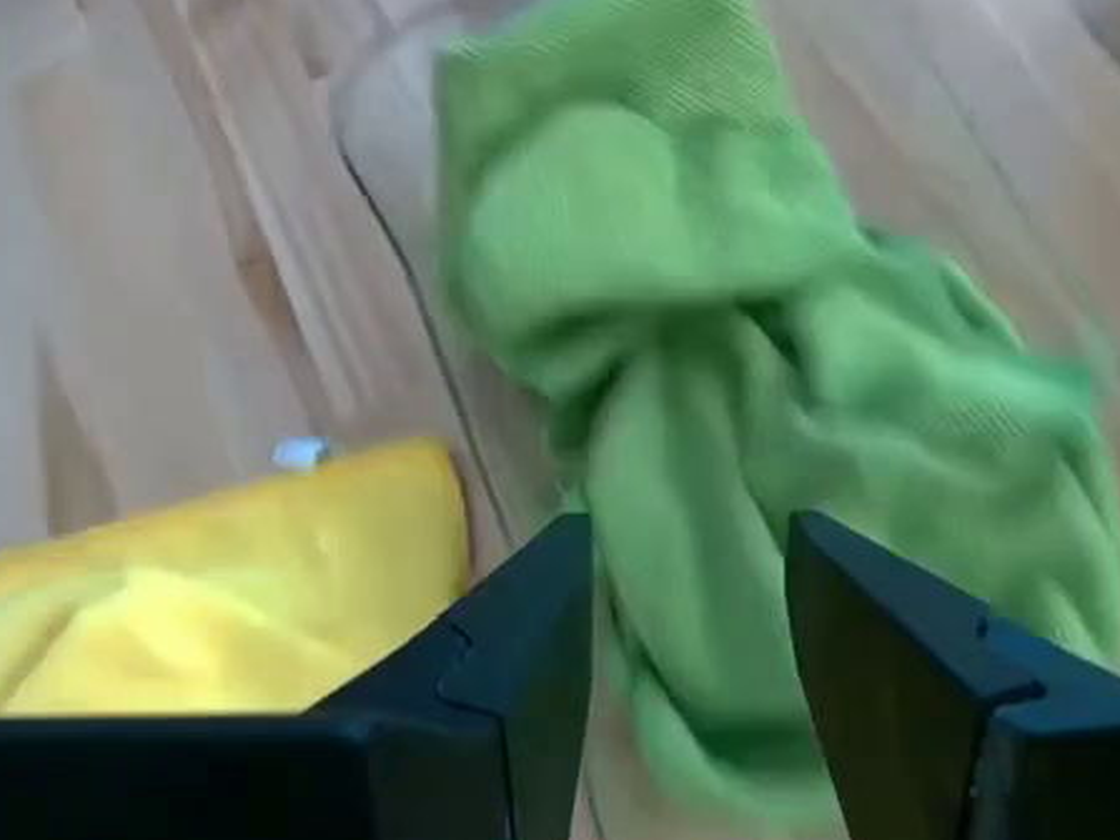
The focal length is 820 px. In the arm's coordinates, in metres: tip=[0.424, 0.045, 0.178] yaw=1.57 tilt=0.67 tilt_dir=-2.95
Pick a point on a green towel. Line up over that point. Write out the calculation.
Green towel: pixel (772, 367)
Where the gripper would land: (724, 601)
Offset right in the image ~ 0.015 m
Offset up in the image ~ 0.063 m
Image right, in the arm's axes = (cos(yaw), sin(yaw)) = (cos(1.57), sin(1.57)) = (0.001, 1.000)
Image up, in the arm's axes = (-sin(yaw), cos(yaw)) = (-1.000, 0.001)
Move = offset right * image right + offset up * image up = 0.015 * (0.001, 1.000) + 0.063 * (-1.000, 0.001) = (-0.063, 0.015) m
Target = tip + move = (0.424, 0.045) + (-0.063, 0.015) = (0.361, 0.060) m
Length of the move = sqrt((-0.063)**2 + 0.015**2) = 0.065 m
Lined up to begin with (within 0.02 m)? 0.065 >= 0.02, so no
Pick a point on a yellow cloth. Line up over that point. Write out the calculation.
Yellow cloth: pixel (211, 608)
Where the gripper would land: (724, 601)
Offset right in the image ~ -0.170 m
Offset up in the image ~ 0.000 m
Image right, in the arm's axes = (cos(yaw), sin(yaw)) = (cos(1.57), sin(1.57)) = (0.001, 1.000)
Image up, in the arm's axes = (-sin(yaw), cos(yaw)) = (-1.000, 0.001)
Move = offset right * image right + offset up * image up = -0.170 * (0.001, 1.000) + 0.000 * (-1.000, 0.001) = (0.000, -0.170) m
Target = tip + move = (0.424, 0.045) + (0.000, -0.170) = (0.424, -0.125) m
Length of the move = sqrt(0.000**2 + (-0.170)**2) = 0.170 m
Lined up to begin with (within 0.02 m)? 0.170 >= 0.02, so no
